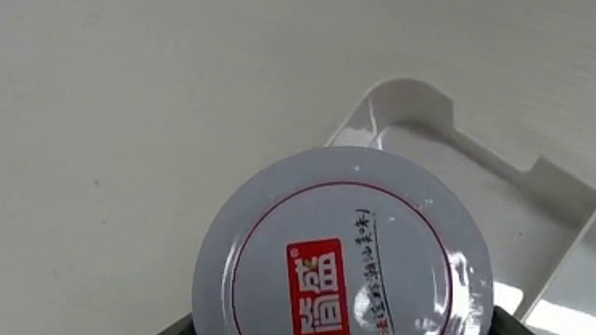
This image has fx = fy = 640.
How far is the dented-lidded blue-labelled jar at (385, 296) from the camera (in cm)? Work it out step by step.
True span: about 5.9 cm
Edges: (194, 296), (492, 296)
Span in pixels = 492 - 194 = 298 px
Distance = focal length * true span / span in pixels = 640 * 5.9 / 298 = 12.7 cm
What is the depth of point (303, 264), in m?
0.12
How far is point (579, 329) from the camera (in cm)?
21.3
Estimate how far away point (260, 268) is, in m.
0.12
